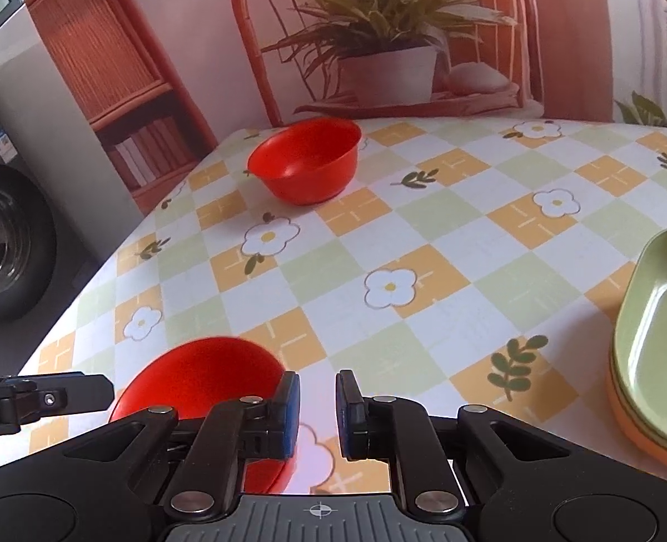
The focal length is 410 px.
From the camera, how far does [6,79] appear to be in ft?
2.944

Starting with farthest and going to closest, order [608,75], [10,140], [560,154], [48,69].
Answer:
[10,140] > [48,69] > [608,75] > [560,154]

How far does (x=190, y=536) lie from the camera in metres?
0.047

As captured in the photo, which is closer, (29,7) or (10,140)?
(29,7)

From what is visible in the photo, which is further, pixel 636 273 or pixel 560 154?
pixel 560 154

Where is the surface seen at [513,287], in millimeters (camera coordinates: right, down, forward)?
(126, 11, 272)

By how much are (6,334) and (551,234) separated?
4.552 ft

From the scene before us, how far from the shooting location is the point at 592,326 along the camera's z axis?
229mm

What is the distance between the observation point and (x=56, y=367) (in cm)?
34.2

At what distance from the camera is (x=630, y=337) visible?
179 mm

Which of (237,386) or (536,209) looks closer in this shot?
(237,386)

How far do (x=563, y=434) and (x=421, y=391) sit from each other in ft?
0.294

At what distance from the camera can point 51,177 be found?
1.159m

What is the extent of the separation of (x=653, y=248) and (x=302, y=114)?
1.840 feet

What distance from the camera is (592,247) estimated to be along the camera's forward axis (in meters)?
0.274

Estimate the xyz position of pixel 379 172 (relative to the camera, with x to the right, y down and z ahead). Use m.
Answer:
(0.049, -0.103, 0.425)

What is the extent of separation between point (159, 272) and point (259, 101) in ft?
1.192

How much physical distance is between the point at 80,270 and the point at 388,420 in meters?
1.513

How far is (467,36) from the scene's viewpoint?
0.488 meters

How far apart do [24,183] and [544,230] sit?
1397 mm

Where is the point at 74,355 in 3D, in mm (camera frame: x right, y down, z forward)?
(-253, 82, 346)

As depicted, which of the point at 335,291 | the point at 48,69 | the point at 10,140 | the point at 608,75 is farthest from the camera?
the point at 10,140

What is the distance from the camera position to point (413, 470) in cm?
6.5
